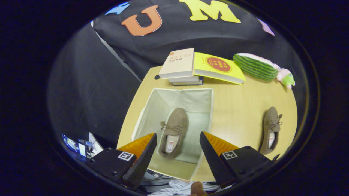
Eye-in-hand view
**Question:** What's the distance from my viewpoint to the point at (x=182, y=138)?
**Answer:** 12.0 inches

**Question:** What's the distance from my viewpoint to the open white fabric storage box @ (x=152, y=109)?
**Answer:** 10.9 inches

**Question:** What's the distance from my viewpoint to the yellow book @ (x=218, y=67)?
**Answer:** 14.0 inches

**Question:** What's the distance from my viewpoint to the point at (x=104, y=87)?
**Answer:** 24.7 inches

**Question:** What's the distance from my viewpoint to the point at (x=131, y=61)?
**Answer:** 28.4 inches

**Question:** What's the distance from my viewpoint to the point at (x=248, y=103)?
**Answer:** 11.5 inches

